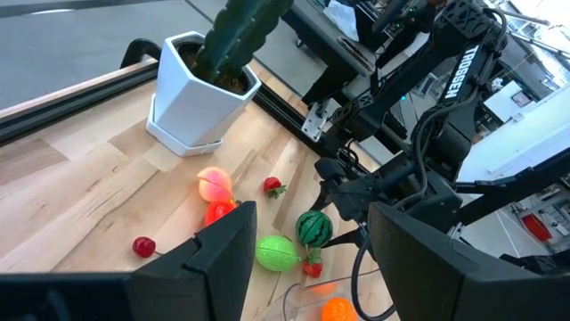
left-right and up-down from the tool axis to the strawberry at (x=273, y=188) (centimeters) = left 3.5; down 15.8
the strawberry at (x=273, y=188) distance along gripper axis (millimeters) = 363
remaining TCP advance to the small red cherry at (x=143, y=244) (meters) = 0.171
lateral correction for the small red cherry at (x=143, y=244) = left
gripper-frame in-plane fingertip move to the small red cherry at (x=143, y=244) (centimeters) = left 17.0; down 13.8
